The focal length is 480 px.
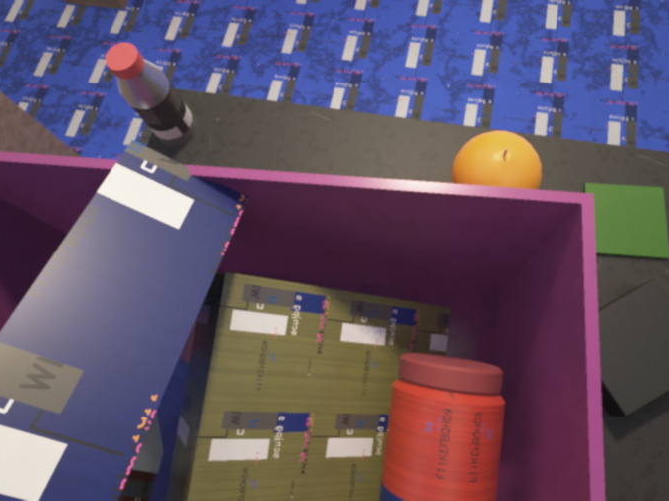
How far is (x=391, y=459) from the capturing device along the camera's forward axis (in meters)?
0.292

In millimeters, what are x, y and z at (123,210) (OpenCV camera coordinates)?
(-107, -21, 250)

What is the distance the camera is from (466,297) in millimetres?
452

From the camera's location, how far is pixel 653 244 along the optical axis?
445mm

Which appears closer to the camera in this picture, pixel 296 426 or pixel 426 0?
pixel 296 426

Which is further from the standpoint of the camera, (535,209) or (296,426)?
(296,426)

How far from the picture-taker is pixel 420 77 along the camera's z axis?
1.312m

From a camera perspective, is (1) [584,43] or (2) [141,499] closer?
(2) [141,499]

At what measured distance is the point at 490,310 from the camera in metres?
0.445

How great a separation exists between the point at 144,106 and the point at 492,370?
1.314ft

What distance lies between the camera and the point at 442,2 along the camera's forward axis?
138.4 cm

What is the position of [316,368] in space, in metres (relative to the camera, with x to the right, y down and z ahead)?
(-0.012, 0.077, 0.311)

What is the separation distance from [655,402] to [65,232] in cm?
53.7

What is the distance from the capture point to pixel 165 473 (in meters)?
0.361

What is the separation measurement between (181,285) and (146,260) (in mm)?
21

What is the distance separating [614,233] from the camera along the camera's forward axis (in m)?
0.452

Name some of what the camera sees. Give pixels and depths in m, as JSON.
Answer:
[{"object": "jar", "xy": [443, 430], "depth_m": 0.273}, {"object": "bottle", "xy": [151, 95], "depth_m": 0.468}, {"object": "tile", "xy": [629, 221], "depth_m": 0.454}]

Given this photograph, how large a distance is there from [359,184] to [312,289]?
0.085m
